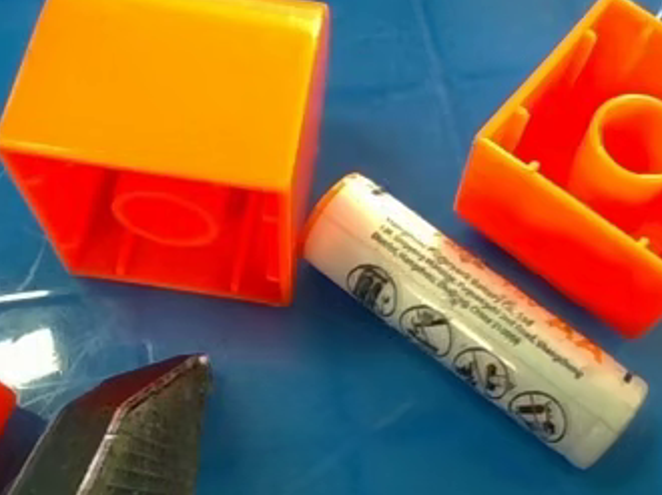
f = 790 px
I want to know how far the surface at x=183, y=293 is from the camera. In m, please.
The camera is separated from the surface at x=183, y=293 by 0.114 m.

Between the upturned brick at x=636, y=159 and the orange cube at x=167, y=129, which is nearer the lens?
Of the orange cube at x=167, y=129 and the upturned brick at x=636, y=159, the lower depth value goes to the orange cube.

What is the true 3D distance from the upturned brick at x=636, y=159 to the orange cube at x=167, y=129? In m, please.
From the upturned brick at x=636, y=159 to the orange cube at x=167, y=129 it is 0.067 m.

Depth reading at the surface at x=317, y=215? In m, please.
From where the picture was taken, the surface at x=317, y=215 is about 0.111 m away.

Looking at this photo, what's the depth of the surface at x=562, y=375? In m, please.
The surface at x=562, y=375 appears at a camera distance of 0.102 m.

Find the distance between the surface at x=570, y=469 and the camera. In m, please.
In this image, the depth of the surface at x=570, y=469 is roughly 0.109 m.

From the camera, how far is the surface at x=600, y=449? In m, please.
The distance between the lens and the surface at x=600, y=449 is 0.102 m.

